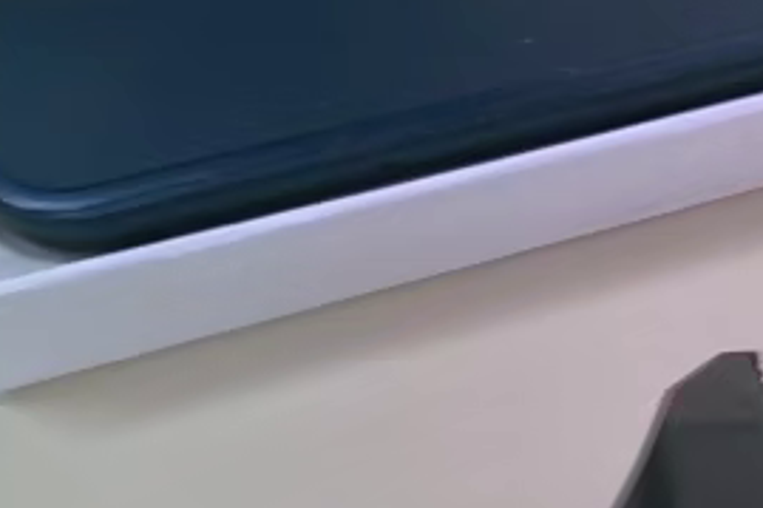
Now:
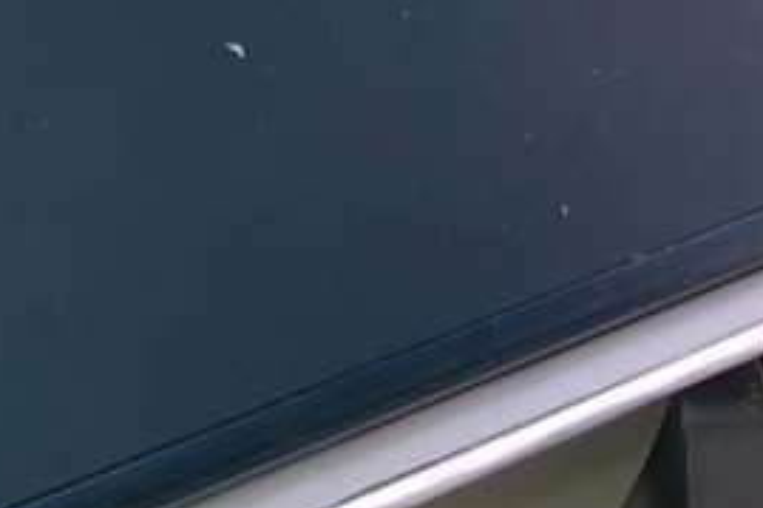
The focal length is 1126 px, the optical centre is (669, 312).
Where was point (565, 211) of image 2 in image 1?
moved
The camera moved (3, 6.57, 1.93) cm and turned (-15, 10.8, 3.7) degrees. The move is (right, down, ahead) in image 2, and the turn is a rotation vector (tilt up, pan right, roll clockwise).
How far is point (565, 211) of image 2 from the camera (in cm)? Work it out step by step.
Same point in image 1: it moved, so can't triangulate
Depth by eye ≈ 8.1 cm
